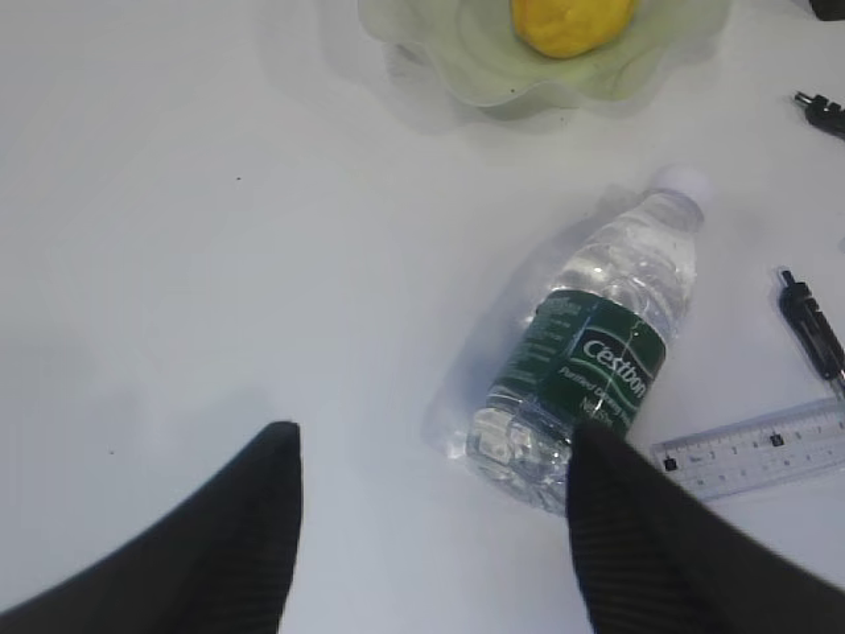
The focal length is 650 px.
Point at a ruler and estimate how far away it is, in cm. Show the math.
Position in the image: (796, 443)
Endpoints: (746, 422), (762, 487)
Size in the image = √((762 - 746)² + (487 - 422)²) = 67 px
Physical size ≈ 3.0 cm
Depth = focal length · physical size / size in the image = 650 · 3.0 / 67 = 29.1 cm
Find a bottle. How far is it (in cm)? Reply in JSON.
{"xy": [588, 357], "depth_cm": 27.0}
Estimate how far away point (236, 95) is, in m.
0.406
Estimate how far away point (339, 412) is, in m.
0.324
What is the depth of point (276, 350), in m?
0.338
